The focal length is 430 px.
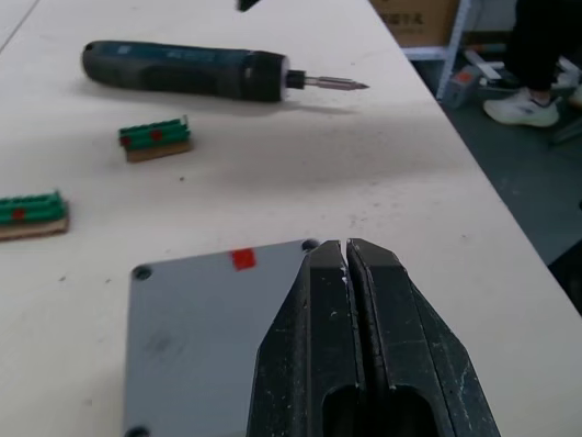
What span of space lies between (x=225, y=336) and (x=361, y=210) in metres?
0.15

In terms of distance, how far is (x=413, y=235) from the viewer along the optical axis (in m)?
0.26

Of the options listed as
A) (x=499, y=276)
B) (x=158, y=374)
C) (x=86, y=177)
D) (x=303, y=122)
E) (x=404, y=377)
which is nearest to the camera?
(x=404, y=377)

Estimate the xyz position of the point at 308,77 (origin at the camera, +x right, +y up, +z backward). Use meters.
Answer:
(0.015, 0.118, -0.361)

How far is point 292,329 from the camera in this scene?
68mm

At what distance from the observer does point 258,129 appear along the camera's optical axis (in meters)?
0.34

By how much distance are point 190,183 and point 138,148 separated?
4.8 cm

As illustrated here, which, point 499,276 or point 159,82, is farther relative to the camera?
point 159,82

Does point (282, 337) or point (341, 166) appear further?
point (341, 166)

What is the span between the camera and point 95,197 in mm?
280

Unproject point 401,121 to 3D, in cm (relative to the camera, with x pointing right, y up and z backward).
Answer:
(9.1, 8.0, -35.1)

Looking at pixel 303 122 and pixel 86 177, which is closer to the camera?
pixel 86 177

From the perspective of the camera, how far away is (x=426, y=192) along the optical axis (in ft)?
0.95

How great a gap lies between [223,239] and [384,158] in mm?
136

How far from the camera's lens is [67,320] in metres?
0.22

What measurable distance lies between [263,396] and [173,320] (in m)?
0.10

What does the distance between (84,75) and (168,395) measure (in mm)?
347

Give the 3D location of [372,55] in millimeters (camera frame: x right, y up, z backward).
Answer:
(83, 165, -433)

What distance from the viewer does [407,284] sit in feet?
0.24

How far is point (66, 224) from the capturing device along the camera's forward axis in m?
0.26

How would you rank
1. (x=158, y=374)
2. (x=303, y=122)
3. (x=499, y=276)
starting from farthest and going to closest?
(x=303, y=122), (x=499, y=276), (x=158, y=374)

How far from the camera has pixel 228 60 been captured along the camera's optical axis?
34.1cm
